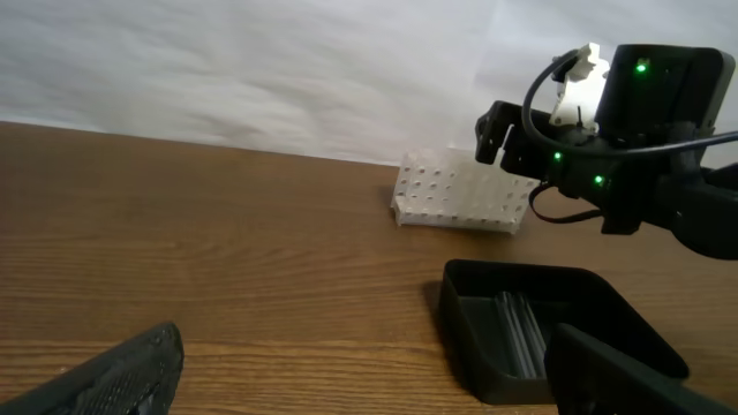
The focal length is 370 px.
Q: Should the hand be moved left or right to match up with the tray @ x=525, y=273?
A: right
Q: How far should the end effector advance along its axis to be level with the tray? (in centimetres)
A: ~25.5 centimetres
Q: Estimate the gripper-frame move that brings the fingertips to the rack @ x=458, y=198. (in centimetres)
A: 10.6 centimetres right, 13.9 centimetres down and 39.2 centimetres forward
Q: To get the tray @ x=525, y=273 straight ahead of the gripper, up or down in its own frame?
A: down
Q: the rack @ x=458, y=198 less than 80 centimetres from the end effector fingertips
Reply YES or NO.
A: YES
